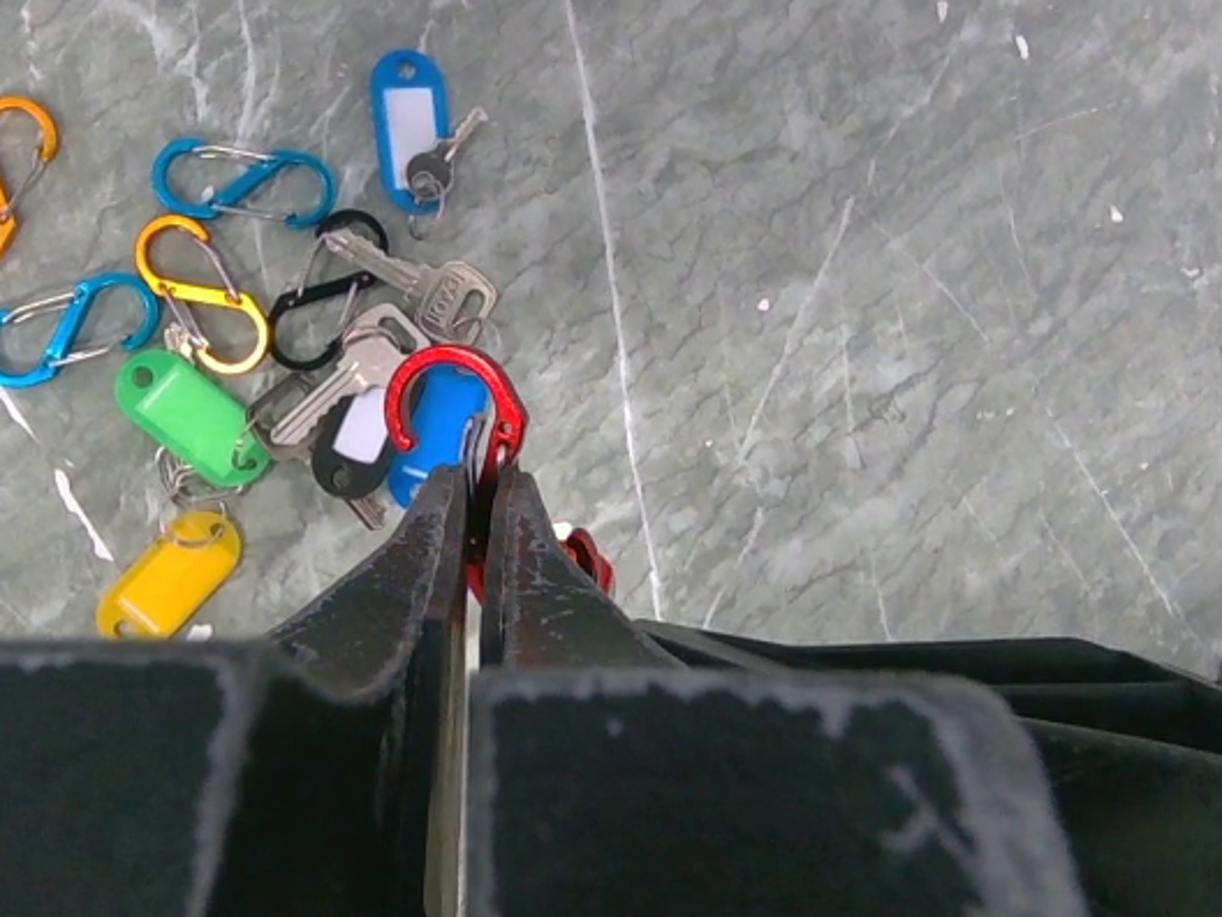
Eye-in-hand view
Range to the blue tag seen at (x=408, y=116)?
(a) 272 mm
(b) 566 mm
(a)
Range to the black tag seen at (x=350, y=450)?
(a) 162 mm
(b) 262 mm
(b)
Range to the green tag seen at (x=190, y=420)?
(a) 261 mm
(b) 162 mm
(a)
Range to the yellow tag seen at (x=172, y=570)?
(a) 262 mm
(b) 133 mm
(a)
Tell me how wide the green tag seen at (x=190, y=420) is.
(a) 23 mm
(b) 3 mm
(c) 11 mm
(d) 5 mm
(a)
